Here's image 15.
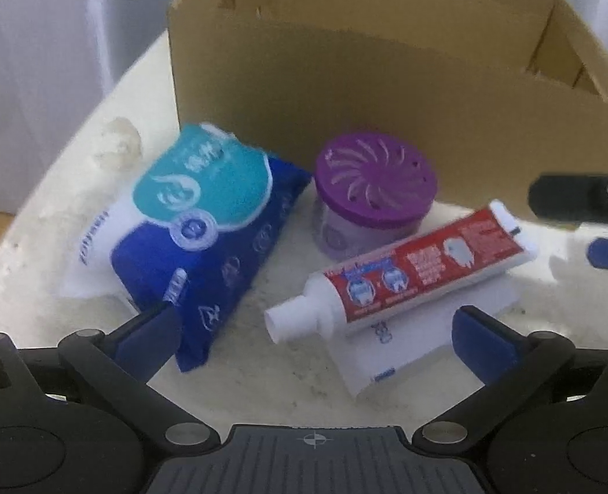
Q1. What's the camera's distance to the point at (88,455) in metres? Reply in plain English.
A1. It's 0.05m away.

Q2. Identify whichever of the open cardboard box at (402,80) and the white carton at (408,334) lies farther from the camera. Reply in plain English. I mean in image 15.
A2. That's the open cardboard box.

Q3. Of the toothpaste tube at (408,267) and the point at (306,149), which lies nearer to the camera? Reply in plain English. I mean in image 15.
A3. Pretty sure it's the toothpaste tube at (408,267).

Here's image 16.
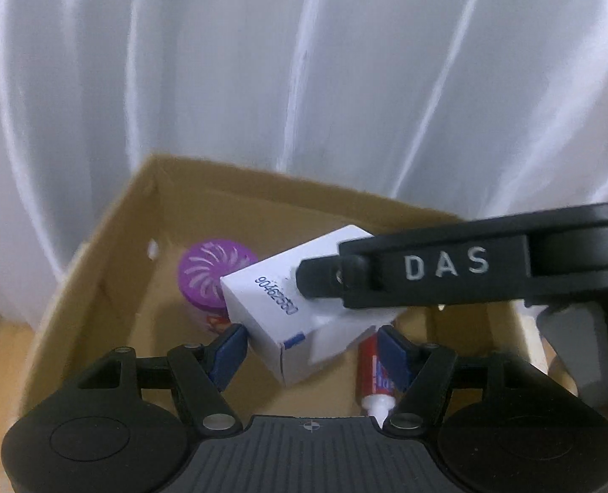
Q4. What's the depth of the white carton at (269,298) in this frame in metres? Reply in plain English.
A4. The camera is 0.13m from the white carton at (269,298).

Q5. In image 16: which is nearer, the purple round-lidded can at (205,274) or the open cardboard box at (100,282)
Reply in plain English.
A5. The open cardboard box is closest.

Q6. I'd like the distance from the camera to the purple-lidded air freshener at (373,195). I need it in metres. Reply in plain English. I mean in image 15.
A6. 0.21m, roughly.

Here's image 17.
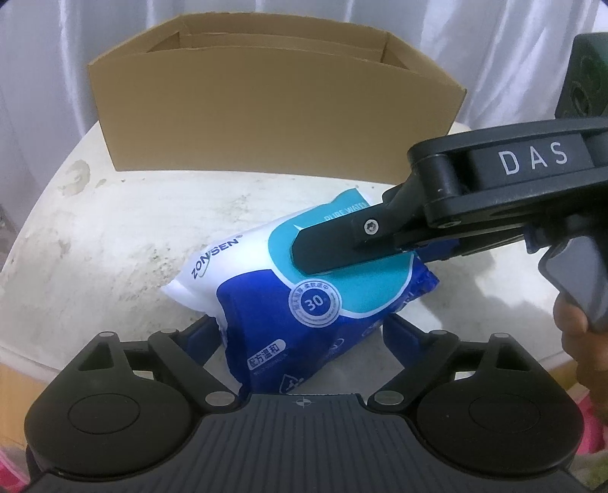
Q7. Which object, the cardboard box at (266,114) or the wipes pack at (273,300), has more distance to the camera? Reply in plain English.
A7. The cardboard box, it's more distant.

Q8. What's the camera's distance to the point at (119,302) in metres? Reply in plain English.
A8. It's roughly 0.16m from the lens.

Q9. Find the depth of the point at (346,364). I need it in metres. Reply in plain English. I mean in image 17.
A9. That's 0.16m.

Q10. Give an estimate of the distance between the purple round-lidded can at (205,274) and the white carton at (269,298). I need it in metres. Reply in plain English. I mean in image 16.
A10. Straight line: 0.10m.

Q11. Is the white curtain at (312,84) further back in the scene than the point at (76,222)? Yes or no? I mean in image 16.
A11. no

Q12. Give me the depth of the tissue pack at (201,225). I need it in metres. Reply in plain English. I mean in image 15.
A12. The camera is 0.19m from the tissue pack at (201,225).

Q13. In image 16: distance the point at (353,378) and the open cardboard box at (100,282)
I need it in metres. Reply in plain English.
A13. 0.21m or so.

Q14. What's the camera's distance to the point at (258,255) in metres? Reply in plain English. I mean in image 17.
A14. It's 0.12m away.

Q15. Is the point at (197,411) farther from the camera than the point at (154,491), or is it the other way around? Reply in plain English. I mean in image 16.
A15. The point at (197,411) is further.

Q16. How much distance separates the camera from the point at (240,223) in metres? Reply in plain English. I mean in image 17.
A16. It's about 0.20m away.

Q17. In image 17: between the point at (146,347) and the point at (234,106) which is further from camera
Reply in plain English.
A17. The point at (234,106) is more distant.

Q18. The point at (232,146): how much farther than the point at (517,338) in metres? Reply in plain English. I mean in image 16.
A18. Around 0.11m, I think.

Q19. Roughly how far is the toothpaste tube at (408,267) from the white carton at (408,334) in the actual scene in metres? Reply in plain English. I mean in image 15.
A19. Roughly 0.03m.

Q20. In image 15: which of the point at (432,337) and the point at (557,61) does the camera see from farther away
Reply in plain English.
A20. Probably the point at (557,61).

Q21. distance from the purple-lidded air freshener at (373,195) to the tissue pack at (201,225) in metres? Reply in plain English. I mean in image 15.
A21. Approximately 0.08m.

